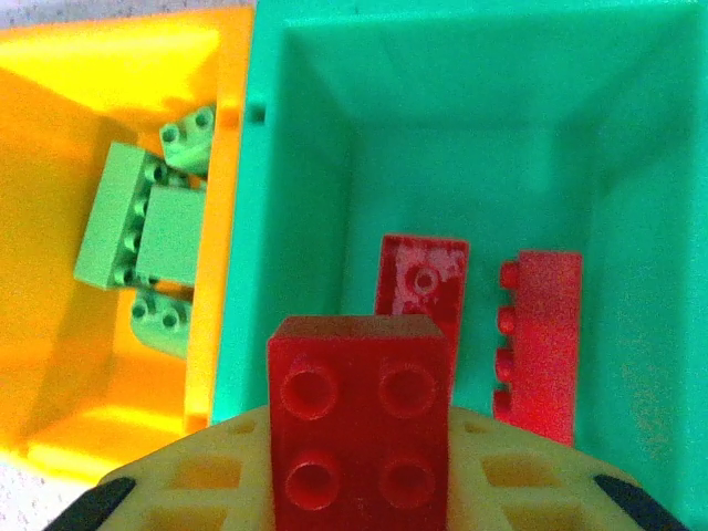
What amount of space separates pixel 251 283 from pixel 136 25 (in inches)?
3.70

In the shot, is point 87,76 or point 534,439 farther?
point 87,76

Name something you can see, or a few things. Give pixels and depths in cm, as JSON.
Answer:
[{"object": "red brick", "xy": [361, 425], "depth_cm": 7.5}]

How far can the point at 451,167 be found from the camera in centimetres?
17.5

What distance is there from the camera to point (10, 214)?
6.65 inches

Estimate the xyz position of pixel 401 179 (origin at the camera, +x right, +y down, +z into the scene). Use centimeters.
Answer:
(1.9, -3.7, 18.0)

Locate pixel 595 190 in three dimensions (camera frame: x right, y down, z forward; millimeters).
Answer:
(88, -29, 157)

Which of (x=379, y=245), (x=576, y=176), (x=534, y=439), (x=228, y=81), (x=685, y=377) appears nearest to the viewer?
(x=534, y=439)

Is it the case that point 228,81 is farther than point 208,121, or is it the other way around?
point 208,121

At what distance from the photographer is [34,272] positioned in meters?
0.180

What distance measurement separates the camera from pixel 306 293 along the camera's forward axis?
0.149m

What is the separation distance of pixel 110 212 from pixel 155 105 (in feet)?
0.167

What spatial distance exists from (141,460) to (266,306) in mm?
58

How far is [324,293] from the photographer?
16.4cm

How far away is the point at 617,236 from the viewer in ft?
0.438

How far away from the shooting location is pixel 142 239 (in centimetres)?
18.4

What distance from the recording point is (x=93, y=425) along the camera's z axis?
197 millimetres

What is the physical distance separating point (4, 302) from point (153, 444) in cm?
8.2
